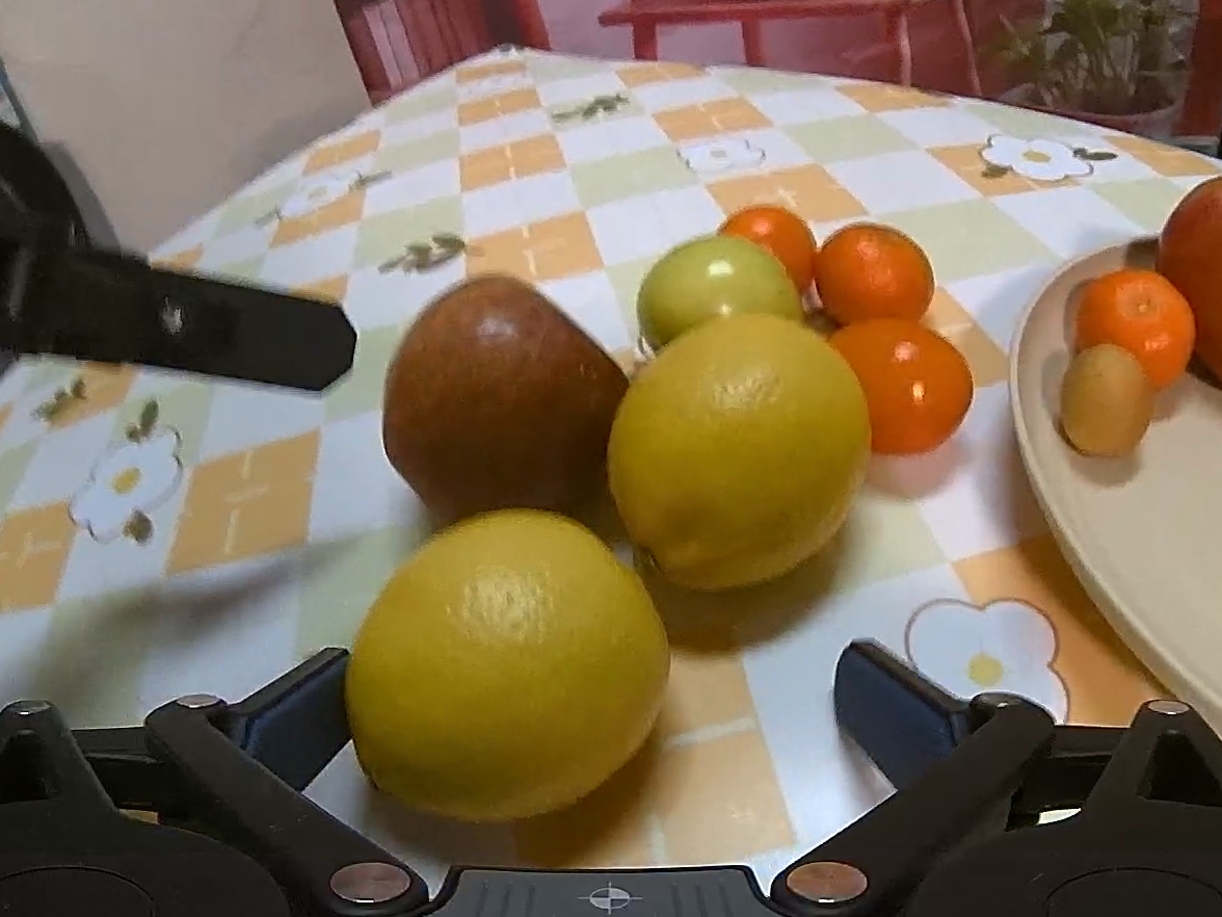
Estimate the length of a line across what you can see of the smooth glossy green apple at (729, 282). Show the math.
Real span ≈ 4.1 cm
Edges: (637, 302), (785, 271)
Span in the image = sqrt((785 - 637)^2 + (302 - 271)^2) = 151 px
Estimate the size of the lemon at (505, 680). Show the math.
Real span ≈ 5.1 cm
Edges: (396, 570), (604, 779)
Span in the image = sqrt((604 - 396)^2 + (779 - 570)^2) = 295 px
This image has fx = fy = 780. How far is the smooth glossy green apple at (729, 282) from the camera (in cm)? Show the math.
Distance from the camera = focal length * real span / span in the image = 780 * 4.1 / 151 = 21.2 cm
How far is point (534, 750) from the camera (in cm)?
12.0
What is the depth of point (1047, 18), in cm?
75.3
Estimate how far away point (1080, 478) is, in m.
0.171
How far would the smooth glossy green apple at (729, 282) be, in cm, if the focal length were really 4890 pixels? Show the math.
Distance from the camera = focal length * real span / span in the image = 4890 * 4.1 / 151 = 132.8 cm
